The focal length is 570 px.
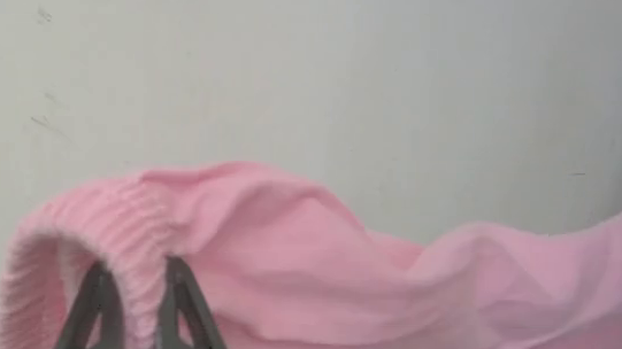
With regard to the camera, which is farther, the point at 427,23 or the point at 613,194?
the point at 613,194

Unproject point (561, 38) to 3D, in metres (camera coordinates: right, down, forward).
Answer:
(0.306, -0.171, 0.820)

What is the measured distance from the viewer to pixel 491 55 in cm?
75.6

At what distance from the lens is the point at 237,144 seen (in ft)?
1.925

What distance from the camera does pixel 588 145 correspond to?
93.7 centimetres

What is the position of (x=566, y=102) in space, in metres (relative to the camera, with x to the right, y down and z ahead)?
(0.332, -0.096, 0.873)

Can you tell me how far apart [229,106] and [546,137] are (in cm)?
49.6

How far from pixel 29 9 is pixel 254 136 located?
255 millimetres

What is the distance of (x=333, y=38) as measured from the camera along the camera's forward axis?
0.615 m

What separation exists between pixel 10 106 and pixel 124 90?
10.3cm

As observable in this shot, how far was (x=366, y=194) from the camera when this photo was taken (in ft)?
2.340

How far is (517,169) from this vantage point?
0.862m

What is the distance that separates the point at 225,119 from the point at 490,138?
15.16 inches

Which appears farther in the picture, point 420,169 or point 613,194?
point 613,194

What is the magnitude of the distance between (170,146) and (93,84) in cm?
10.0

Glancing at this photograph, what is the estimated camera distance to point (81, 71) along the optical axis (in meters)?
0.472

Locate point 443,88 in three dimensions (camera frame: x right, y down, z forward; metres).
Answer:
(0.148, -0.099, 0.728)

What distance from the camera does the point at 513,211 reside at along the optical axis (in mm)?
888

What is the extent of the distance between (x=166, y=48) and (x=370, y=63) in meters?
0.237

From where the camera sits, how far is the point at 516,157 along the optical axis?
0.850 m
